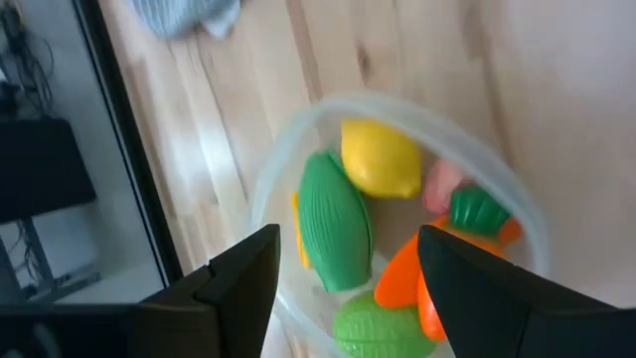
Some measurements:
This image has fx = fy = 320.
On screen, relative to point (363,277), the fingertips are higher.
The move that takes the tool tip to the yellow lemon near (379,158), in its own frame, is 2.4 cm right, 0.2 cm up and 9.0 cm forward.
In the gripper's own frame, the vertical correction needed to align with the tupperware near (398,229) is 5.6 cm down.
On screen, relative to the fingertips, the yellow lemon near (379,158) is higher.
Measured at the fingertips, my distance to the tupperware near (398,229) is 13.1 cm.
